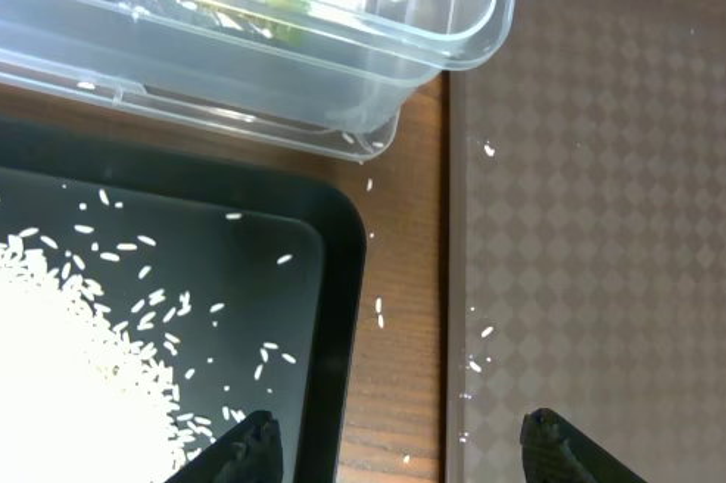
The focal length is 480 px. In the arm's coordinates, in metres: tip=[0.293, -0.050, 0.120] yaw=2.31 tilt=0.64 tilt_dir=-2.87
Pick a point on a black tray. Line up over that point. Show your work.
Black tray: pixel (36, 164)
Going straight down, the gripper lands at: (305, 369)
Error right in the image ~ -0.108 m
Error up in the image ~ 0.082 m
Image right, in the arm's axes = (cos(yaw), sin(yaw)) = (cos(2.31), sin(2.31)) = (-0.674, 0.739)
Image up, in the arm's axes = (-sin(yaw), cos(yaw)) = (-0.739, -0.674)
Move = error right * image right + error up * image up = -0.108 * (-0.674, 0.739) + 0.082 * (-0.739, -0.674) = (0.012, -0.135) m
Goal = tip + move = (0.293, -0.050) + (0.012, -0.135) = (0.305, -0.185) m
Length of the move = sqrt(0.012**2 + (-0.135)**2) = 0.136 m
Lined up before the move (within 0.02 m)? 0.136 >= 0.02, so no
